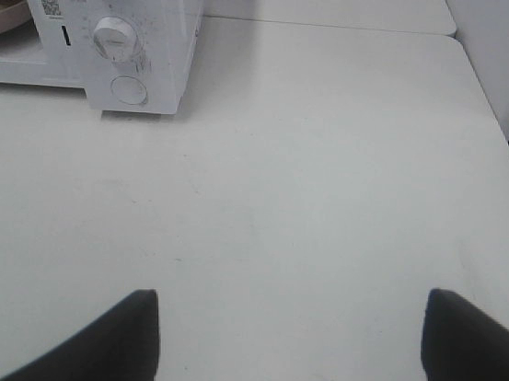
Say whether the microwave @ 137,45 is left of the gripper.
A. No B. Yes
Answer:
B
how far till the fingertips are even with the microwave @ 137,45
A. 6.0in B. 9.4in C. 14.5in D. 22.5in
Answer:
C
